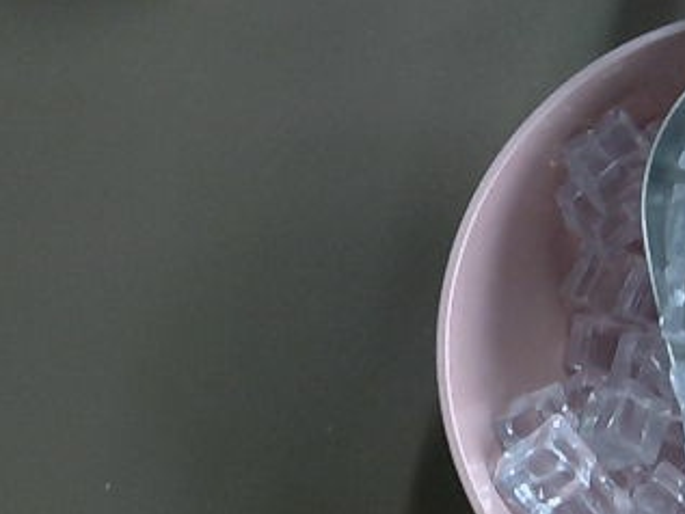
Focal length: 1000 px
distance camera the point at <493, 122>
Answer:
About 394 millimetres.
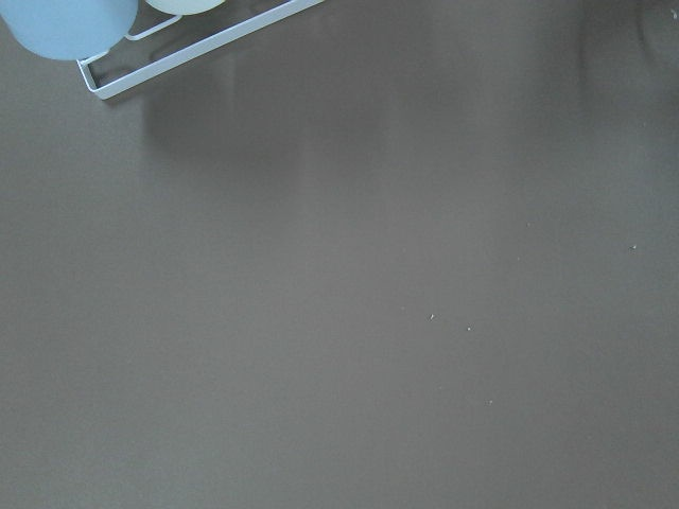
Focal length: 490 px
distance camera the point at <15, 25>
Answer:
About 268 millimetres.
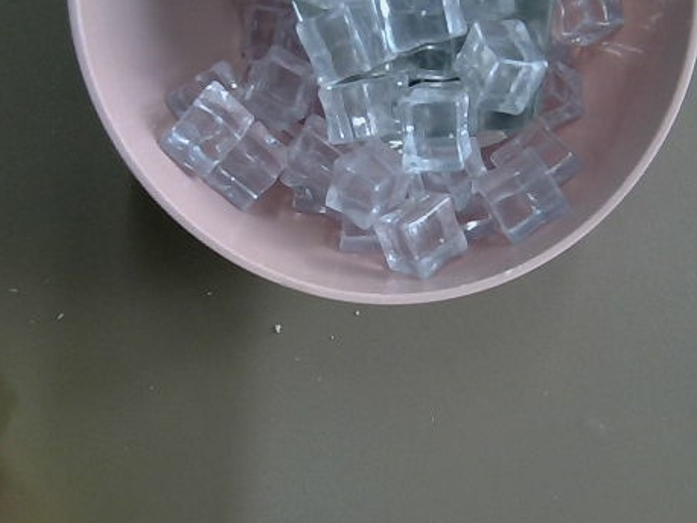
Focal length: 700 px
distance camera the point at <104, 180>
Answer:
About 324 millimetres.
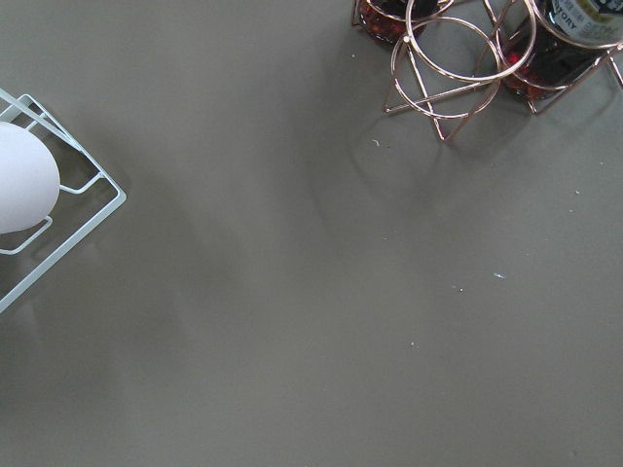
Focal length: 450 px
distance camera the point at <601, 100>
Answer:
About 415 millimetres.
